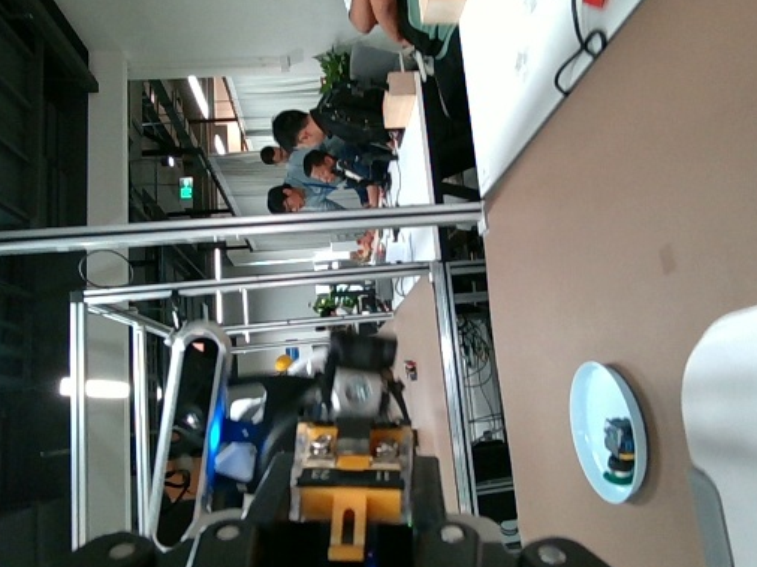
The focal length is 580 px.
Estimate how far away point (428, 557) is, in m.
0.11
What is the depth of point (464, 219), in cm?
134.9
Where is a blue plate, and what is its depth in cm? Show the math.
Position in the image: (600, 397)
Opposite edges: (594, 362), (622, 501)
Apparent span = sqrt((622 - 594)^2 + (501 - 362)^2) = 142 px
True span: about 18.5 cm
Depth = focal length * true span / apparent span = 580 * 18.5 / 142 = 75.6 cm
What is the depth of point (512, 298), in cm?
119.3
